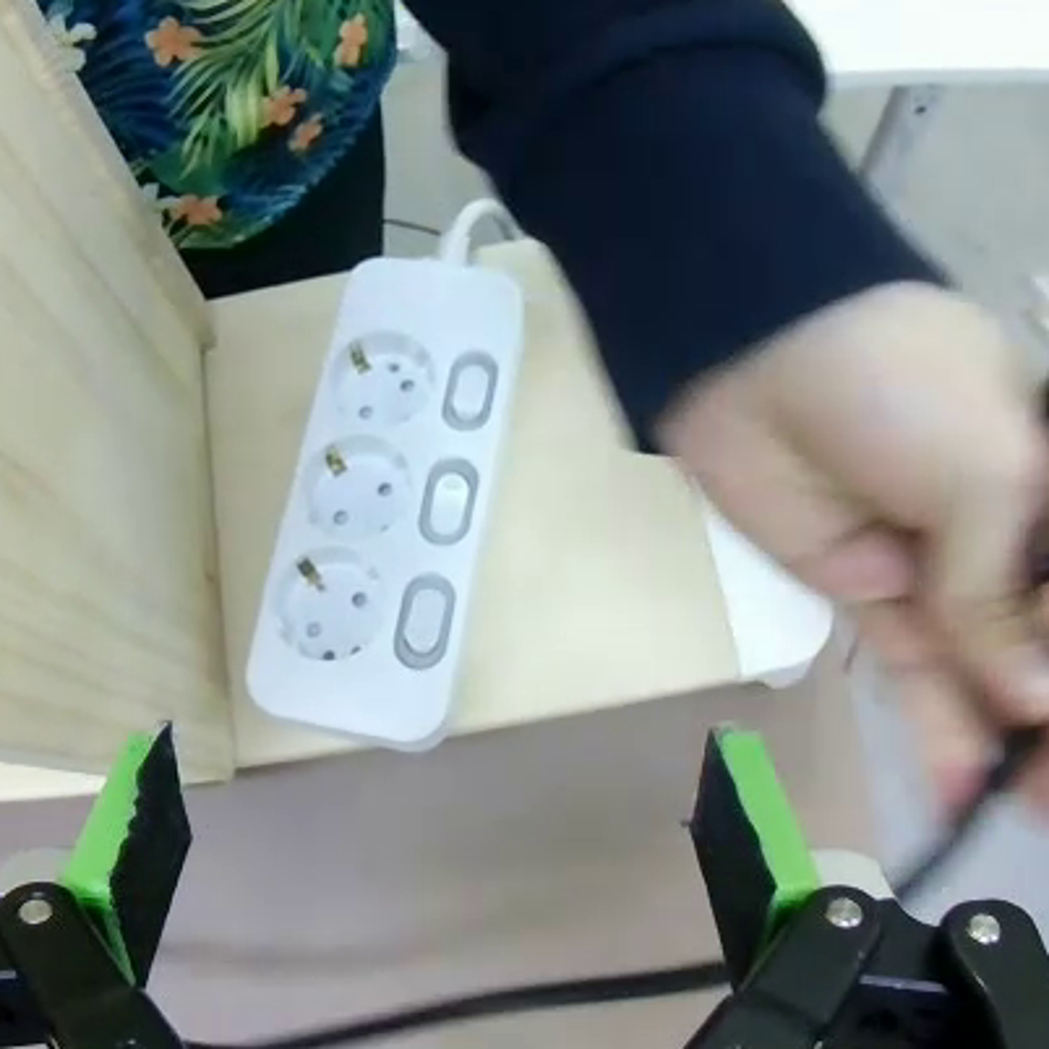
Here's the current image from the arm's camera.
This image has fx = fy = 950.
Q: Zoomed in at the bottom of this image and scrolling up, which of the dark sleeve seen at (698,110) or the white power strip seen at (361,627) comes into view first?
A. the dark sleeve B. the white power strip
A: B.
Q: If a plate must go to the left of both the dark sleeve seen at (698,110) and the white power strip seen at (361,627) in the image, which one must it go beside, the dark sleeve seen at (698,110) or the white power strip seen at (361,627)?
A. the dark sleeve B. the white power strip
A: B.
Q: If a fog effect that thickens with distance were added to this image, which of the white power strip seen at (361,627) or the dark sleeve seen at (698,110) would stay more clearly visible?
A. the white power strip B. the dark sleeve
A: B.
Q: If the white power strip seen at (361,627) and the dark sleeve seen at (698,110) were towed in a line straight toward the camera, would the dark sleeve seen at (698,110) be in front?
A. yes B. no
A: A.
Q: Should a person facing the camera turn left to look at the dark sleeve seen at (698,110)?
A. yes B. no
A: A.
